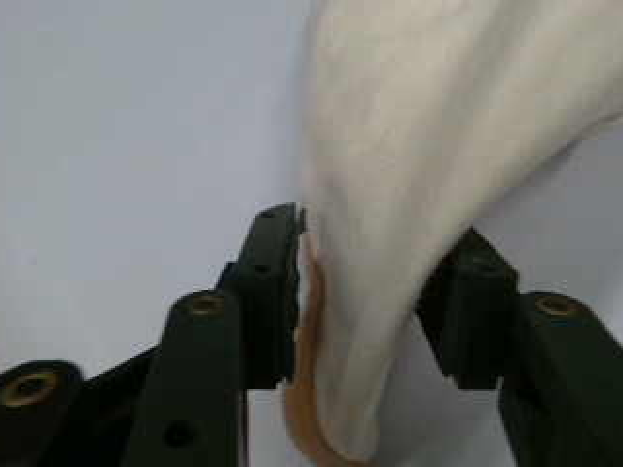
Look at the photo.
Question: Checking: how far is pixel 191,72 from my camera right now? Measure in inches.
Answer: I'd estimate 7.8 in.

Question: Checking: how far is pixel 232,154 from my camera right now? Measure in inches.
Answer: I'd estimate 6.7 in.

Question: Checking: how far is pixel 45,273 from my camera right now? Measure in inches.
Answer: I'd estimate 6.6 in.

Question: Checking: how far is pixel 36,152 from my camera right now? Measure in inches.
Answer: I'd estimate 7.8 in.

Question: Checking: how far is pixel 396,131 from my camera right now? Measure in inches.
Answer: I'd estimate 3.4 in.

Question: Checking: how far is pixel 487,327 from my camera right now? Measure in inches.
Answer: I'd estimate 2.9 in.

